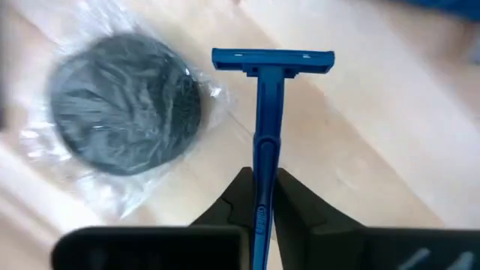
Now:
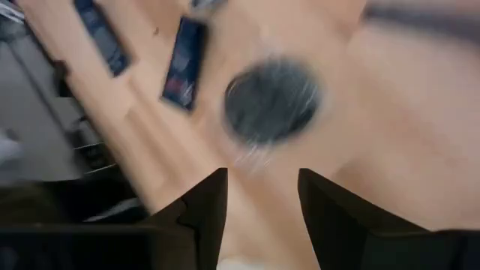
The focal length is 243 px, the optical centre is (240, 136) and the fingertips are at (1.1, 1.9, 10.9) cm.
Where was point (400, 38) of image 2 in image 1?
out of view
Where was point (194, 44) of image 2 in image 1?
out of view
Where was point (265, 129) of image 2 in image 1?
[132, 146]
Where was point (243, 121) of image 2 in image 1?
[91, 136]
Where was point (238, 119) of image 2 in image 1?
[83, 134]
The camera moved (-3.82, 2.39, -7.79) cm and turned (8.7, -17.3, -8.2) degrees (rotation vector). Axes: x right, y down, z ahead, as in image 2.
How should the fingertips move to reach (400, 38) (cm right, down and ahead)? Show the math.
In image 1: out of view, so can't triangulate
Estimated depth ≈ 18.4 cm
Right of the camera ≈ 12.3 cm
Down from the camera ≈ -7.6 cm
From the fingertips = (right, down, depth) - fingertips = (12.3, -7.6, 18.4) - (1.1, 1.9, 10.9) = (11.2, -9.5, 7.5) cm
Between the fingers? no
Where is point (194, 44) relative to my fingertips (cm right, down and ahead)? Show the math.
In image 1: out of view, so can't triangulate
Estimated depth ≈ 25.3 cm
Right of the camera = (x - centre x) * depth / focal length = (194 - 240) * 25.3 / 243 = -4.8 cm
Down from the camera = (y - centre y) * depth / focal length = (44 - 136) * 25.3 / 243 = -9.6 cm
From the fingertips = (right, down, depth) - fingertips = (-4.8, -9.6, 25.3) - (1.1, 1.9, 10.9) = (-5.9, -11.5, 14.4) cm
Between the fingers? no
